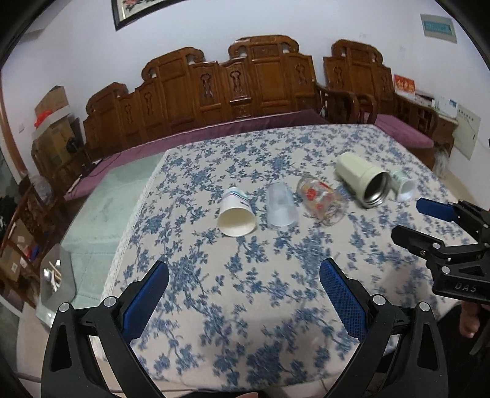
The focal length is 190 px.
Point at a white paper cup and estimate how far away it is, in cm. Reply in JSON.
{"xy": [237, 217], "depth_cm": 33.8}
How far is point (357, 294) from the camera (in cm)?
7.3
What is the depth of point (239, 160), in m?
0.58
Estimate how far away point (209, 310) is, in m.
0.26
